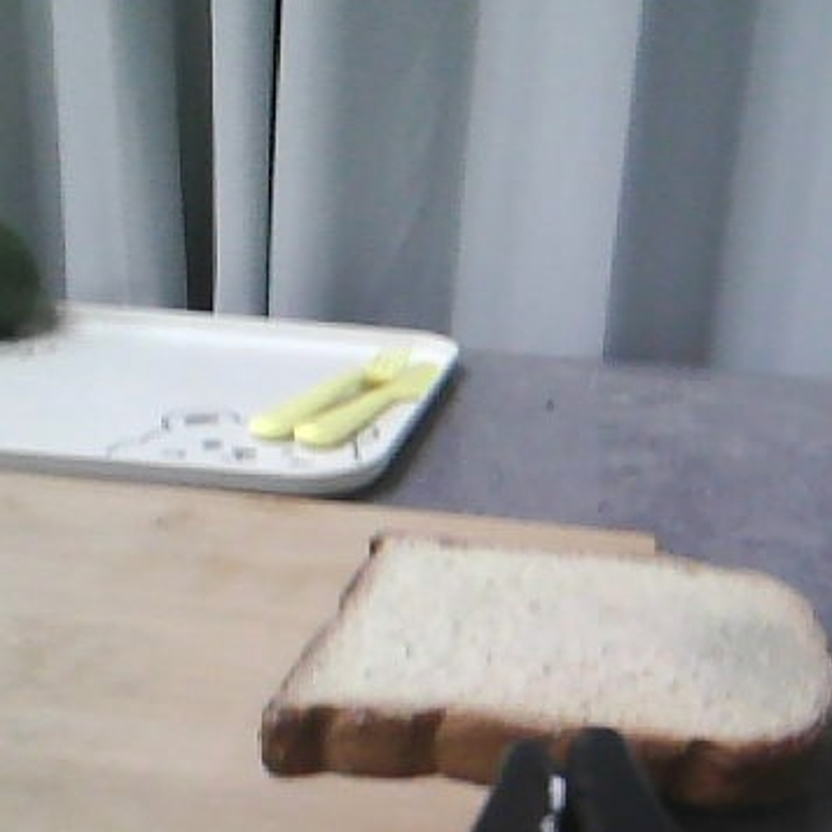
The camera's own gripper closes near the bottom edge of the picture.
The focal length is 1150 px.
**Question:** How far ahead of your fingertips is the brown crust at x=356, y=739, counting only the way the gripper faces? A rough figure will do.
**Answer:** Roughly 136 mm.

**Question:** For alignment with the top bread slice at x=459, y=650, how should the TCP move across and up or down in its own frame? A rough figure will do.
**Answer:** It's 29 mm to the left and 70 mm down in the gripper's frame.

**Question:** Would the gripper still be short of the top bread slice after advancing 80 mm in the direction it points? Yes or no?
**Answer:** yes

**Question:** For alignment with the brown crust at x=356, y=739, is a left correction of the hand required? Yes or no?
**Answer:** yes

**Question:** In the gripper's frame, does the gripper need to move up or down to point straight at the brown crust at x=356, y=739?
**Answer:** In the gripper frame, the vertical direction toward the brown crust at x=356, y=739 is down.

